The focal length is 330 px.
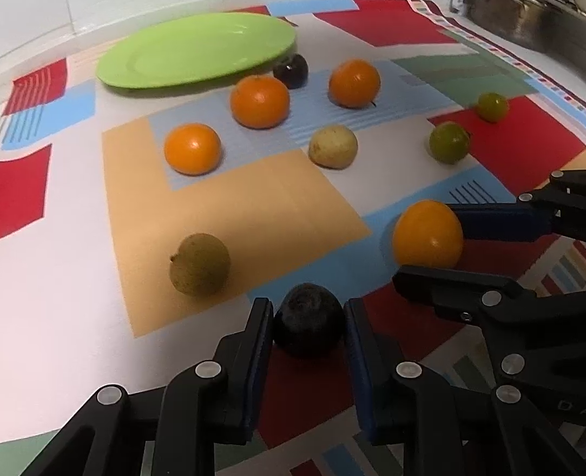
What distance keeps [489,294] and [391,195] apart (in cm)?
9.9

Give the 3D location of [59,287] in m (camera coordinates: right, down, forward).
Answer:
(-0.124, 0.028, 0.144)

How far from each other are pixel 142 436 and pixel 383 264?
128mm

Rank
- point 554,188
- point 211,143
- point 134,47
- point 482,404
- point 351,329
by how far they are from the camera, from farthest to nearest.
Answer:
point 134,47, point 211,143, point 554,188, point 351,329, point 482,404

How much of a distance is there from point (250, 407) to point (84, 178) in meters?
0.198

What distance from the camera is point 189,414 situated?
0.064 metres

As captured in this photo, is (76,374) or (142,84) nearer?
(76,374)

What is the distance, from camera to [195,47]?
317 millimetres

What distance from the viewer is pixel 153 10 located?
1.108ft

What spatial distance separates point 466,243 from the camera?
0.165 meters

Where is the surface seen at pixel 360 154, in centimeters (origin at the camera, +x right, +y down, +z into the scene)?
(4.3, -5.4, 20.8)

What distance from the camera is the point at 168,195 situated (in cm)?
18.4

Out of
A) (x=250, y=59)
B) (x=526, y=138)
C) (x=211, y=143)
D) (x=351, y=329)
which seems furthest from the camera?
(x=250, y=59)

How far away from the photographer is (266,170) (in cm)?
19.7

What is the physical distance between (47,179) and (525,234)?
0.297 meters

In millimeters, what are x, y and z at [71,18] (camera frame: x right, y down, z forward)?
(-297, -281, 292)

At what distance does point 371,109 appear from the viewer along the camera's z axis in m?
0.243

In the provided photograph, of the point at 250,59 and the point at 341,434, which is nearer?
the point at 341,434

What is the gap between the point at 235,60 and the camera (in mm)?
288

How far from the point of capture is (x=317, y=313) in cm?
11.2

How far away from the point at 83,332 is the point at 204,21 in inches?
15.46

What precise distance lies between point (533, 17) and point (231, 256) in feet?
2.204

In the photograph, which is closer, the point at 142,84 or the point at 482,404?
the point at 482,404
